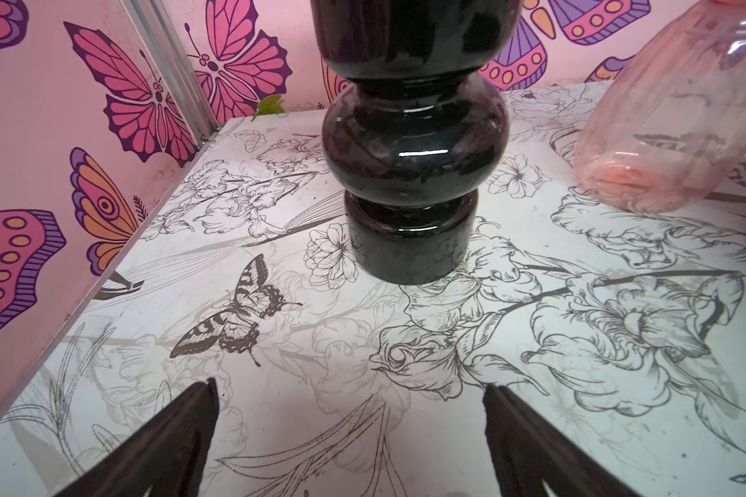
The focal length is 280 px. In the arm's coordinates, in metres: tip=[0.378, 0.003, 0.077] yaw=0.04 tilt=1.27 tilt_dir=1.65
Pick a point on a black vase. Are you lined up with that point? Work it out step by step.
Black vase: at (416, 125)
Where the gripper would land if lowered straight down: (369, 450)
Gap right in the image ≈ 0.038 m
Gap up in the image ≈ 0.098 m
Image right, in the arm's axes = (cos(yaw), sin(yaw)) = (cos(0.04), sin(0.04)) = (0.999, 0.040)
Image up, in the arm's axes = (-sin(yaw), cos(yaw)) = (-0.040, 0.999)
Move = gap right × image right + gap up × image up = 0.038 × (0.999, 0.040) + 0.098 × (-0.040, 0.999) = (0.034, 0.099) m
Goal = tip + move = (0.378, 0.003) + (0.034, 0.099) = (0.412, 0.102) m
Distance to move = √(0.034² + 0.099²) = 0.105 m
Lined up (within 0.02 m)? 0.105 ≥ 0.02, so no
